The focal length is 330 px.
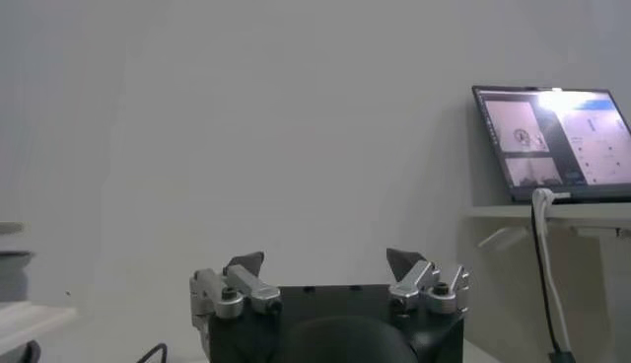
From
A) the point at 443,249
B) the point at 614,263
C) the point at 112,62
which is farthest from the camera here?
the point at 443,249

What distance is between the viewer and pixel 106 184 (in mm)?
543

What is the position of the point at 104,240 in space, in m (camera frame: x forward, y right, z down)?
(0.539, -0.358, 0.089)

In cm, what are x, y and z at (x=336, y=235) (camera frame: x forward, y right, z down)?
(59.5, 3.5, 8.8)

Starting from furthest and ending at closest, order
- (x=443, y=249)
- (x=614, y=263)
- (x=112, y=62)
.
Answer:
(x=443, y=249) → (x=112, y=62) → (x=614, y=263)

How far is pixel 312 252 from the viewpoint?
1.925ft

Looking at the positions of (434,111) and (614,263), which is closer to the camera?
(614,263)

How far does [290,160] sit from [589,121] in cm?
62.2

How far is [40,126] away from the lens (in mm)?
525

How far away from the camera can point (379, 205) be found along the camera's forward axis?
61.2 cm

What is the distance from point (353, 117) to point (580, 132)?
466 millimetres

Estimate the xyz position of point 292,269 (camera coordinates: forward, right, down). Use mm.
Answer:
(581, -45, 147)

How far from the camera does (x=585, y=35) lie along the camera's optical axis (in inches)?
28.79

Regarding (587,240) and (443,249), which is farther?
(443,249)

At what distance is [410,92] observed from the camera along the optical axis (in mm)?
635

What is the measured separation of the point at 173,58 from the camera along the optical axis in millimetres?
562

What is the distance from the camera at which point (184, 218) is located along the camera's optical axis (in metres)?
0.565

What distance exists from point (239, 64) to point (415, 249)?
472 mm

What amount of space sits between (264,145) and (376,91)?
237mm

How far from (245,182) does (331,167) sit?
0.159m

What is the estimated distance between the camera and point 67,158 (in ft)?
1.746

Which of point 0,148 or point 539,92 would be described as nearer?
point 0,148

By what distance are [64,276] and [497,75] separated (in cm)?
89.2
